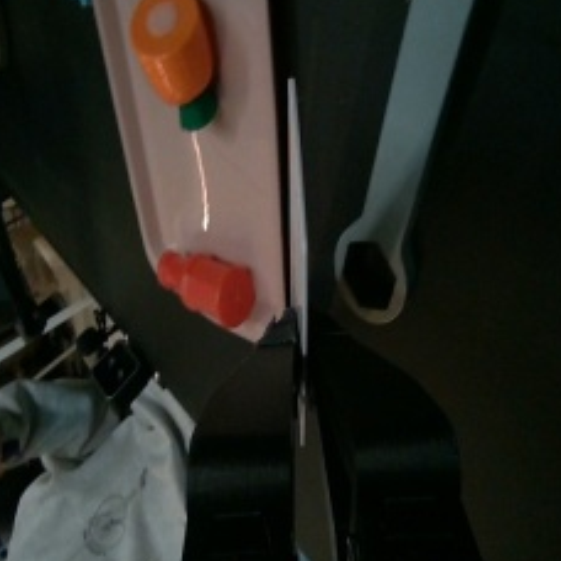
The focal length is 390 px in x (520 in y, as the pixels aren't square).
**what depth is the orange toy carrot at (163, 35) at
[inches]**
6.5 inches

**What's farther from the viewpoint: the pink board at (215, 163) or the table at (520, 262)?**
The pink board

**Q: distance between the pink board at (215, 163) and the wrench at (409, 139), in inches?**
4.5 inches

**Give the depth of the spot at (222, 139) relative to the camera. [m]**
0.202 metres

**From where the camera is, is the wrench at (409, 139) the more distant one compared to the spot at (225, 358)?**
No

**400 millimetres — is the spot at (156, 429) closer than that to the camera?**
No

